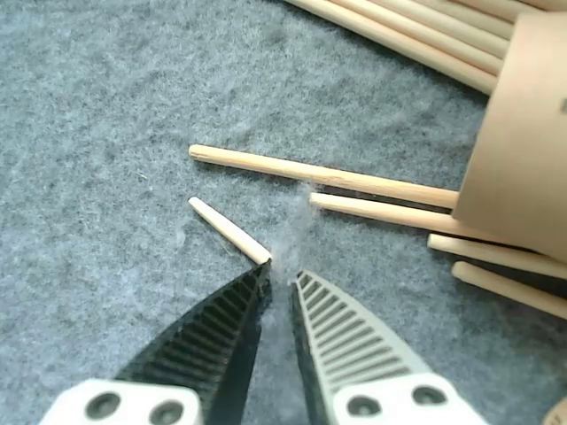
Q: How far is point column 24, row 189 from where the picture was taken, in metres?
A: 0.164 metres.
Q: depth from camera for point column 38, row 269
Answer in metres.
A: 0.159 metres.
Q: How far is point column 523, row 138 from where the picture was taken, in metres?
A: 0.082 metres.
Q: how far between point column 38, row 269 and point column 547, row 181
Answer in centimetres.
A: 17.2 centimetres.
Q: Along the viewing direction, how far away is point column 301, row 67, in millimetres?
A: 148 millimetres.
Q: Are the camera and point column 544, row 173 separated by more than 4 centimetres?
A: Yes.
